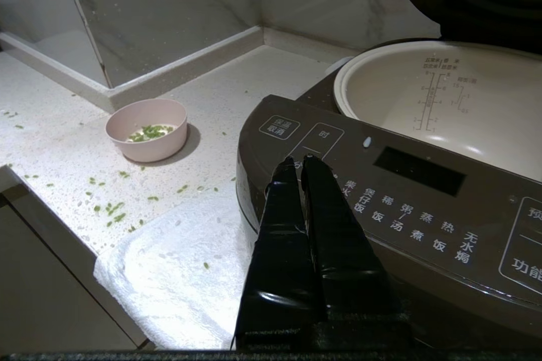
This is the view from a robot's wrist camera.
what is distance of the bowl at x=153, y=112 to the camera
53.0 centimetres

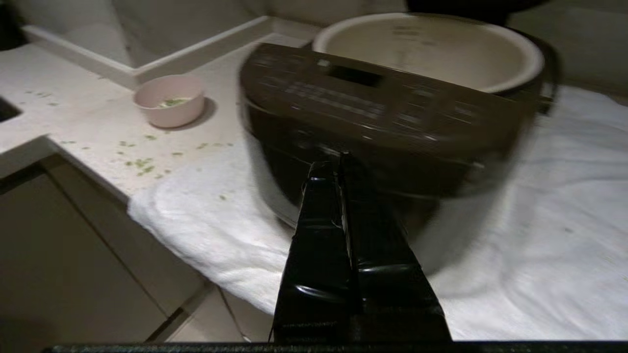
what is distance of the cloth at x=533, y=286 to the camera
31.3 centimetres

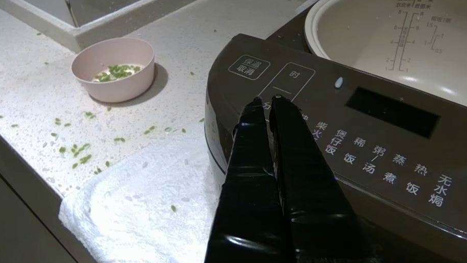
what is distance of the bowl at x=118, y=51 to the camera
53.1 centimetres

